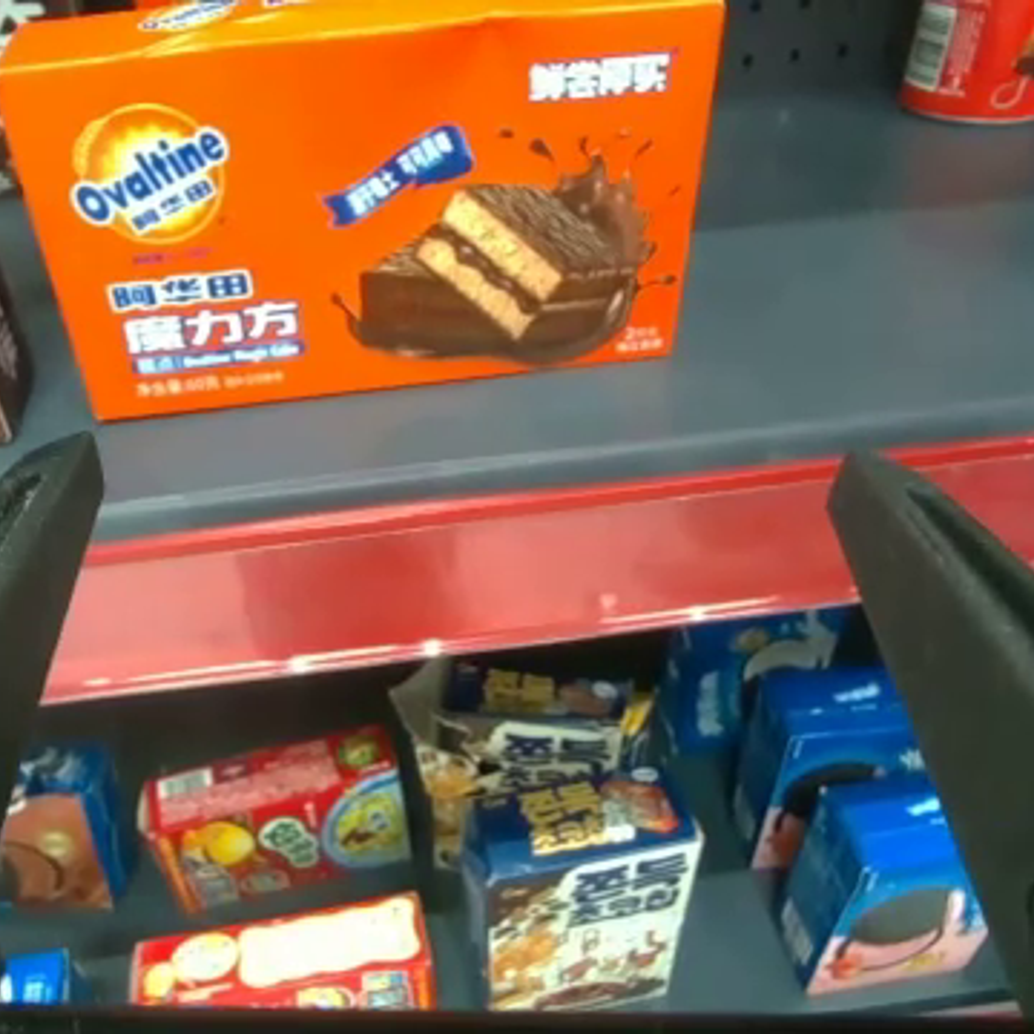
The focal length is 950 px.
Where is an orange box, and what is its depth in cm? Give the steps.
Position in the image: (363, 188)
Endpoints: (37, 224), (702, 147)
Apparent size = √((702 - 37)² + (224 - 147)²) = 669 px
Physical size ≈ 17.3 cm
Depth = focal length · physical size / apparent size = 950 · 17.3 / 669 = 24.6 cm
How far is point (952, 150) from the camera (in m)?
0.413
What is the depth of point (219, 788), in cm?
57.4
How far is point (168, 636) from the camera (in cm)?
24.7
